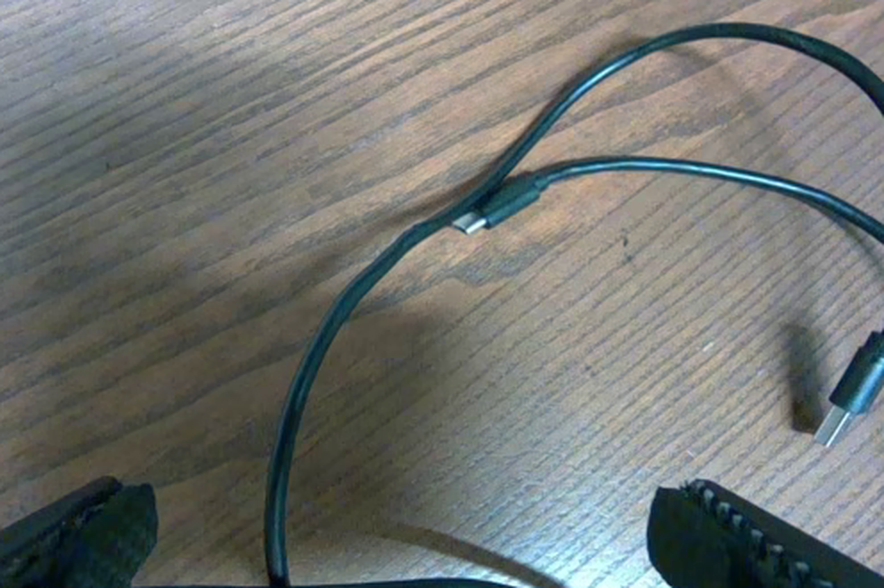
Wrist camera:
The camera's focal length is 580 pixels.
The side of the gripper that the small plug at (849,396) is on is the right.
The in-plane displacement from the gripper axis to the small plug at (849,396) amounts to 12.7 centimeters to the right and 2.2 centimeters down.
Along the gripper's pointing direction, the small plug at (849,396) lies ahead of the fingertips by 6.6 centimeters.
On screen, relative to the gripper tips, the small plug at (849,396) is higher.
